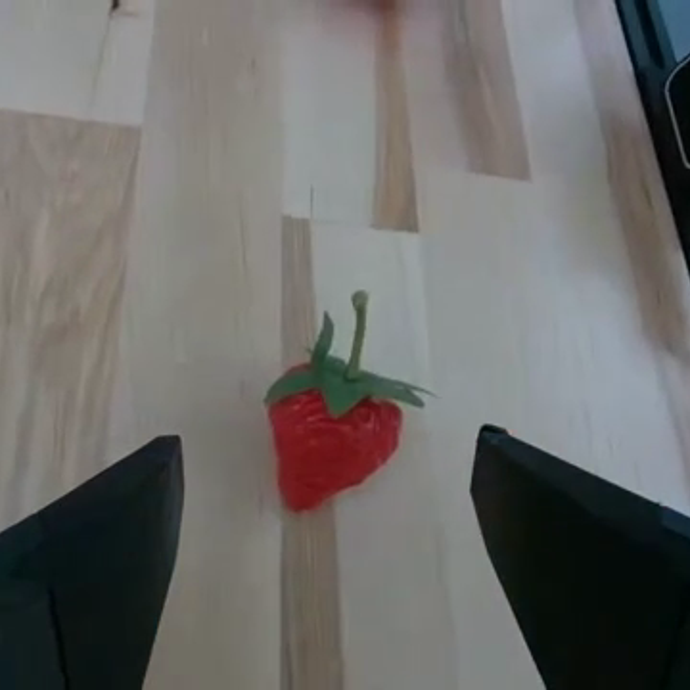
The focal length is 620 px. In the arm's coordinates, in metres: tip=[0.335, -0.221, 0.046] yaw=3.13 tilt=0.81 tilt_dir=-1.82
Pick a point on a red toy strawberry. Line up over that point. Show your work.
Red toy strawberry: at (334, 414)
Where the gripper would land: (259, 512)
Offset right in the image ≈ 0.010 m
Offset up in the image ≈ 0.015 m
Image right, in the arm's axes = (cos(yaw), sin(yaw)) = (cos(3.13), sin(3.13)) = (-1.000, 0.012)
Image up, in the arm's axes = (-sin(yaw), cos(yaw)) = (-0.012, -1.000)
Move = offset right · image right + offset up · image up = 0.010 · (-1.000, 0.012) + 0.015 · (-0.012, -1.000) = (-0.010, -0.015) m
Target = tip + move = (0.335, -0.221) + (-0.010, -0.015) = (0.325, -0.236) m
Length of the move = √((-0.010)² + (-0.015)²) = 0.018 m
Lined up already (within 0.02 m)? 0.018 < 0.02, so yes
